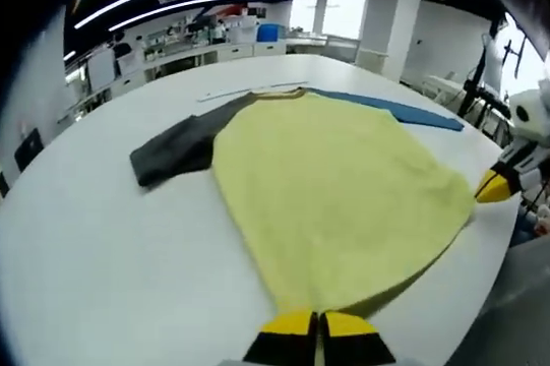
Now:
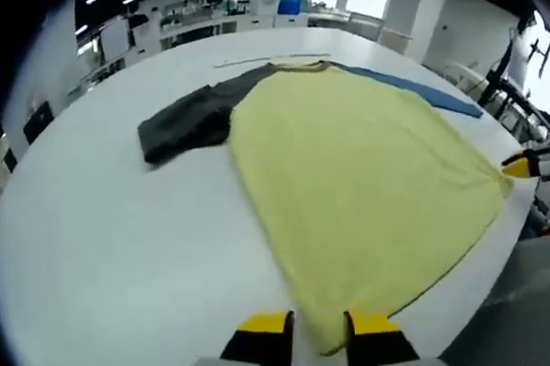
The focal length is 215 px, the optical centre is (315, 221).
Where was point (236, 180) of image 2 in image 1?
[221, 202]
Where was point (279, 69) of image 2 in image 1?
[259, 98]
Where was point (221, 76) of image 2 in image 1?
[205, 108]
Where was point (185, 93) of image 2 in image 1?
[172, 123]
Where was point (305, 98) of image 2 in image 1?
[284, 124]
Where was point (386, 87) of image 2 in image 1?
[362, 108]
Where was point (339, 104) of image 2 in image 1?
[315, 127]
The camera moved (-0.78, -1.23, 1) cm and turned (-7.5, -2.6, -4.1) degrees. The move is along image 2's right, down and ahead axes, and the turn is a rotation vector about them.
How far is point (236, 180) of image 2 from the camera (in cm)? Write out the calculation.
Match in image 1: (221, 202)
Lens distortion: too large to triangulate
Estimated depth ≈ 18.3 cm
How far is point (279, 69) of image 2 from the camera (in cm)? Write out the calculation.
Match in image 1: (259, 98)
Lens distortion: too large to triangulate
Estimated depth ≈ 32.9 cm
